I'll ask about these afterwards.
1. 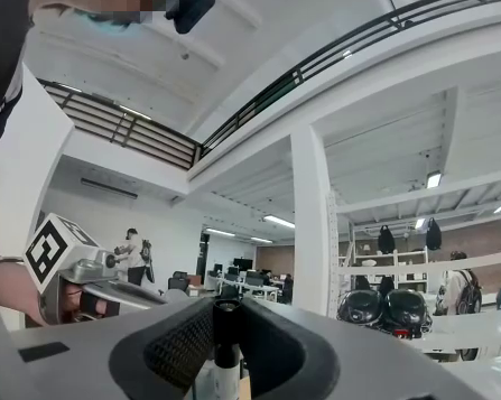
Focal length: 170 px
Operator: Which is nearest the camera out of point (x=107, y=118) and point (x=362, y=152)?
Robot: Point (x=362, y=152) is in front.
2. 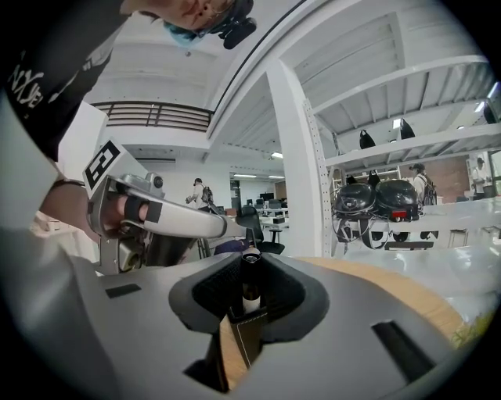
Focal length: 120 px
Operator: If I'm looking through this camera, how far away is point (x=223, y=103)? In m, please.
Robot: About 1.73 m.
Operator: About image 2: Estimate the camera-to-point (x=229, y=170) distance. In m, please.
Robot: 4.62 m, roughly.
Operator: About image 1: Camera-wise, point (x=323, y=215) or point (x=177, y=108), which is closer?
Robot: Point (x=323, y=215) is closer to the camera.
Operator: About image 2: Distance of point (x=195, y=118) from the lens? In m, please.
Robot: 2.76 m or so.
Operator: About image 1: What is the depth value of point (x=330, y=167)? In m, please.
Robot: It's 2.49 m away.
